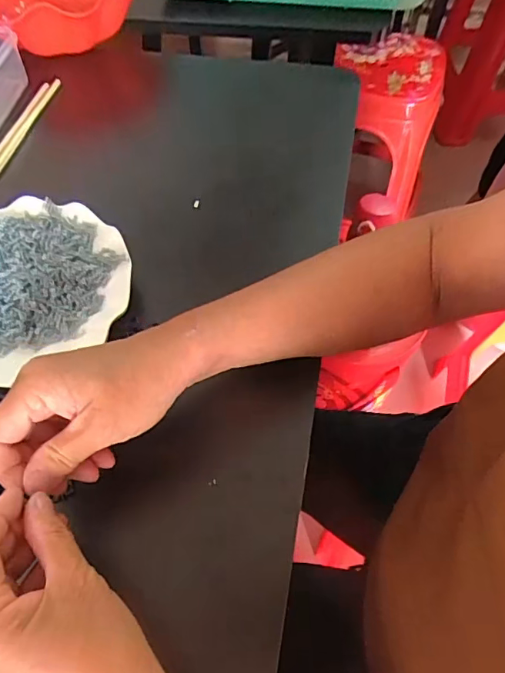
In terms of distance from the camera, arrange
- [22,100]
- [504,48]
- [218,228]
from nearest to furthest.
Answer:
[218,228] < [22,100] < [504,48]

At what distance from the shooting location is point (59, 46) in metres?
0.60

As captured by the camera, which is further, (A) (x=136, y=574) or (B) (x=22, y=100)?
(B) (x=22, y=100)

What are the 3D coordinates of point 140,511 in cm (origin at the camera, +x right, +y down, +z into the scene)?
(-8.8, 13.8, 36.5)

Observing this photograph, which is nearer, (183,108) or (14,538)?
(14,538)

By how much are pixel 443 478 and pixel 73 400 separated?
0.27 metres

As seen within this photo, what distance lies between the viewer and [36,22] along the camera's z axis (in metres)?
0.56

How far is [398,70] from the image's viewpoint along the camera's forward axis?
119.0cm

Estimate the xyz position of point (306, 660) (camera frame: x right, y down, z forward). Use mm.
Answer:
(53, 320, 450)

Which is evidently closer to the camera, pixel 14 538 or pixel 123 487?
pixel 14 538

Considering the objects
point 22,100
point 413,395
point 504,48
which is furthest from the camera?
point 504,48

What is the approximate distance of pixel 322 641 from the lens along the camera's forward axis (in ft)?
1.51

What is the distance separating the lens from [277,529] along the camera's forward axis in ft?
1.24

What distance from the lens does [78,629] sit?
20.0 cm

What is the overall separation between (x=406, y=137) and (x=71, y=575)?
1.22 meters

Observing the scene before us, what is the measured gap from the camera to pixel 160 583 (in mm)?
350

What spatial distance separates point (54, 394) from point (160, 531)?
0.558ft

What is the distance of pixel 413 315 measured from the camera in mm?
373

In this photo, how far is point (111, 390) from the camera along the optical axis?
0.26m

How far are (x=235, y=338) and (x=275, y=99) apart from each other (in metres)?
0.41

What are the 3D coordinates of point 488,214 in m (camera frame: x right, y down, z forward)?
(0.151, -0.075, 0.349)

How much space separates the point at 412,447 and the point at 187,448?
273mm

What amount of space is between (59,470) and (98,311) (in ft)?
0.51
